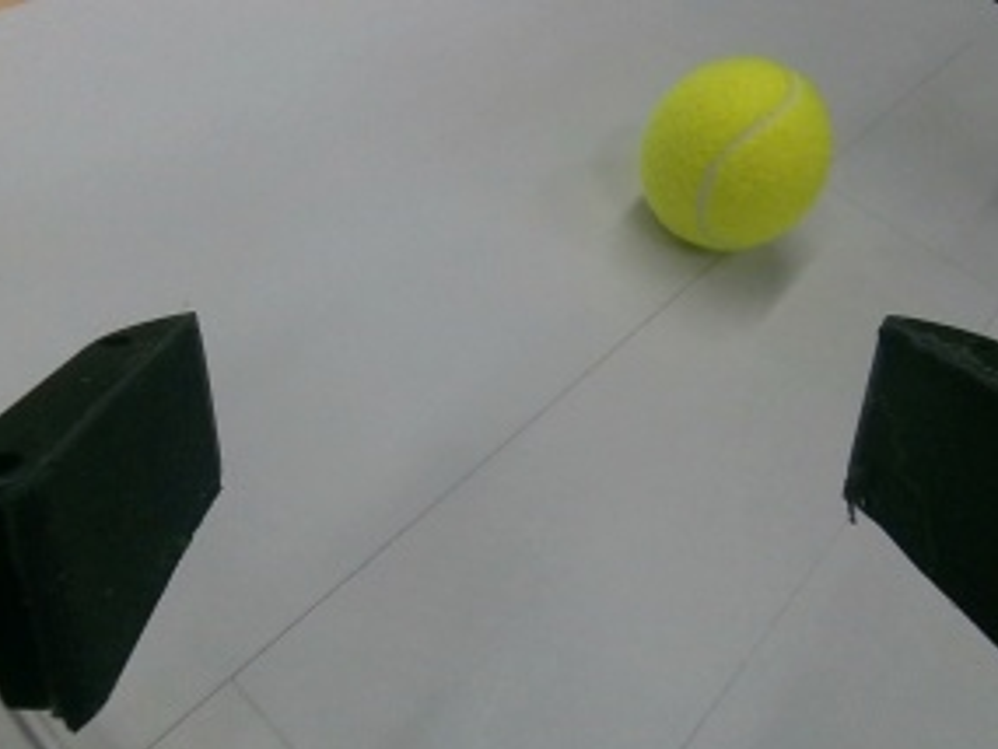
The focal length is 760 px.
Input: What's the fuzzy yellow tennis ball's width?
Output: roughly 0.062 meters
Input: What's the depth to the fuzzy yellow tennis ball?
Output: The camera is 0.248 meters from the fuzzy yellow tennis ball.
